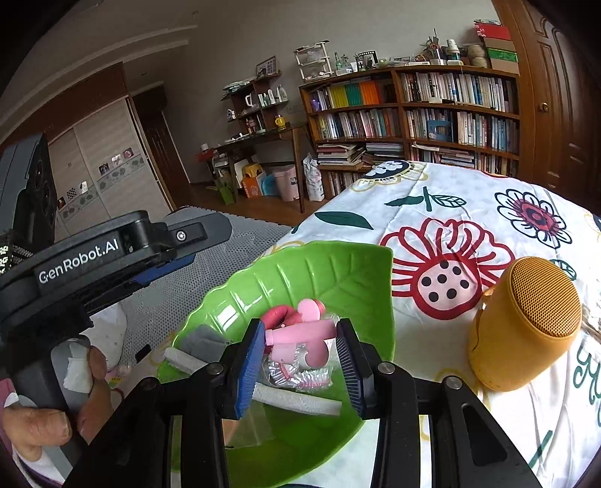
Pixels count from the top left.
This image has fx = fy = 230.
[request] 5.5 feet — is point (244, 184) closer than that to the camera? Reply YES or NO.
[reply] NO
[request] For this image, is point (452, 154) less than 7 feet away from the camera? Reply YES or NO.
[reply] YES
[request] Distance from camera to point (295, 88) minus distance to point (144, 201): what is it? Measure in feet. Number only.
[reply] -2.6
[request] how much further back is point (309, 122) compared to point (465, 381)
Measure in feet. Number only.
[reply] 5.0
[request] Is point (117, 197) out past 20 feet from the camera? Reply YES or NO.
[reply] NO
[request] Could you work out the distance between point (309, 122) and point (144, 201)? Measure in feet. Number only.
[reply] 7.7
